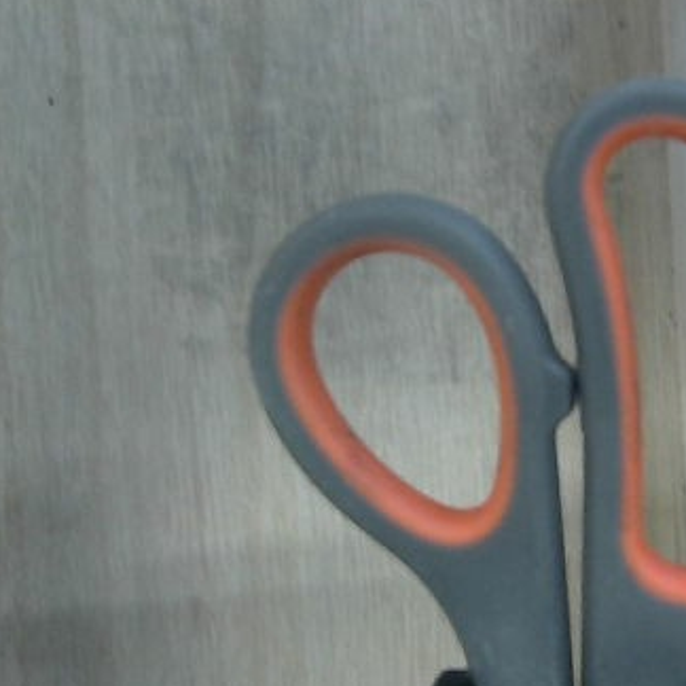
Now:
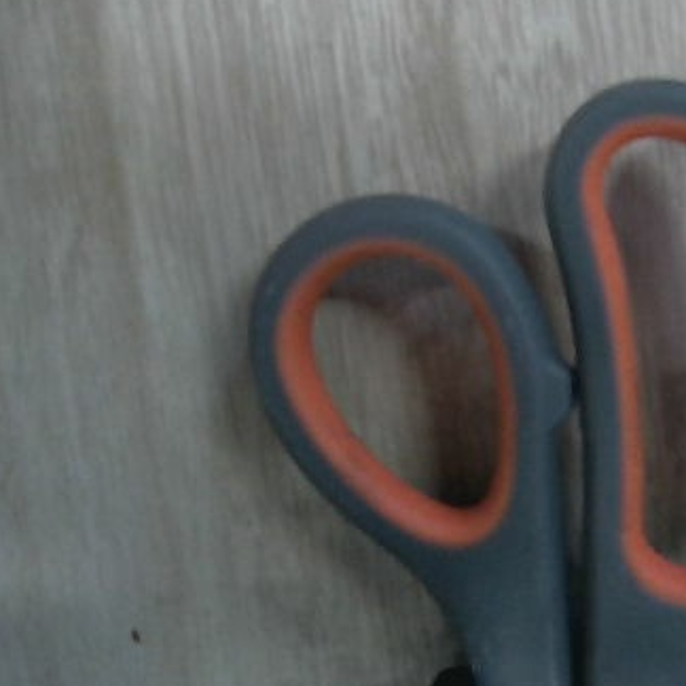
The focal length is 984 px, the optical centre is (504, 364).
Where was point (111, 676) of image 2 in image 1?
[32, 128]
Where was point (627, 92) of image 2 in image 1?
moved
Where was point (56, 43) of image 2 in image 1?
out of view
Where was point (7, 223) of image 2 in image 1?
out of view
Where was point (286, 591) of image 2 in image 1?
[149, 83]
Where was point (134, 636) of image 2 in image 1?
[50, 103]
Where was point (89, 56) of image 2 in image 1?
out of view
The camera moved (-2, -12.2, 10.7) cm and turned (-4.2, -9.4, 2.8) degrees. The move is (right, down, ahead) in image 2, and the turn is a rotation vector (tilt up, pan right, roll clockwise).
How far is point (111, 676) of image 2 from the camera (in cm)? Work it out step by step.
In image 1: (32, 128)
Lens distortion: small
Corrected for the turn = (32, 128) rotated by (4.2, 9.4, -2.8) degrees = (199, 86)
Shift in y = 86 - 676 = -590 px
Pixels from centre = 86 - 364 = -278 px
Depth = (focal length · move down - pixels from centre · move ahead) / shift = (984 · (-12.2) - (-278) · 10.7) / (-590) = (-12004.8 - (-2974.6)) / (-590) = -9030.2 / (-590) = 15.3 cm
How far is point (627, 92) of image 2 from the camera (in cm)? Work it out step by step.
In image 1: it moved, so can't triangulate
Estimated depth ≈ 13.1 cm
